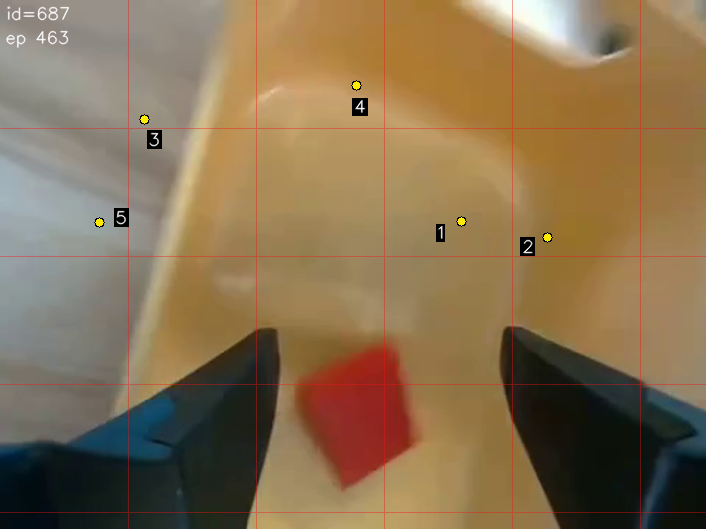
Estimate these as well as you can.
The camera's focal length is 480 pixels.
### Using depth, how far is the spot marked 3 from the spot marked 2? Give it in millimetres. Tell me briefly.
They're about 150 mm apart.

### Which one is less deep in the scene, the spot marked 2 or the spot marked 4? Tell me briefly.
The spot marked 4 is the nearer one.

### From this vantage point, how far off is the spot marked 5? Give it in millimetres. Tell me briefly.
That's 138 mm.

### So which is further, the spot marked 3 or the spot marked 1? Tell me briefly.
It's the spot marked 1.

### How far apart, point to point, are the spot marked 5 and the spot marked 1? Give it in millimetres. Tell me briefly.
Best guess: 120 mm.

